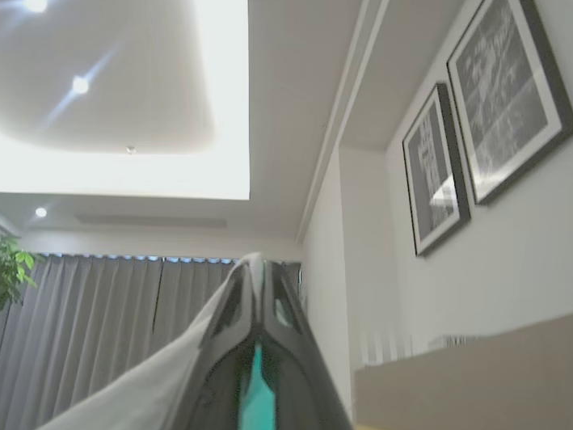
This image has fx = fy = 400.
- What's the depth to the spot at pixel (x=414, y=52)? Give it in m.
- ~1.823 meters
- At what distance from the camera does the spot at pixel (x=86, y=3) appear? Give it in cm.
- ~194.2 centimeters
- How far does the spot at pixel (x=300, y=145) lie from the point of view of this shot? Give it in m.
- ~2.805 meters
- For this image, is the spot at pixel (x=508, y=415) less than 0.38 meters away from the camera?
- no
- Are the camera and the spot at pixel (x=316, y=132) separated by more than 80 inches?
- yes
